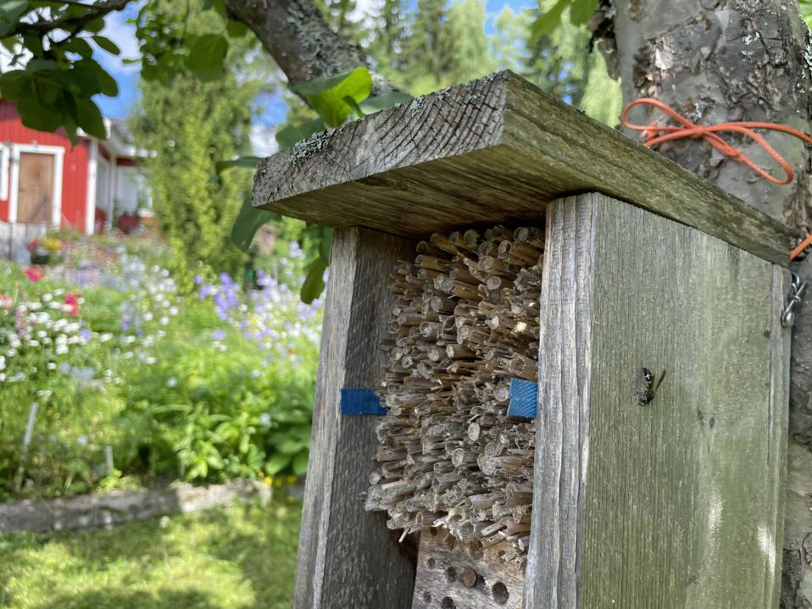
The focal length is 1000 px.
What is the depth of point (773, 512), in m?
0.486
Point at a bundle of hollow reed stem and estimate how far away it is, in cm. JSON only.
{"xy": [462, 391], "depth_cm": 48.4}
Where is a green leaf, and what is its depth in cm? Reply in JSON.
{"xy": [336, 94], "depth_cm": 51.6}
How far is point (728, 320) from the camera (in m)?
0.474
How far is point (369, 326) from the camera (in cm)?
49.4
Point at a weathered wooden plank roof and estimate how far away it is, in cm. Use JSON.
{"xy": [491, 169], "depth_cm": 44.8}
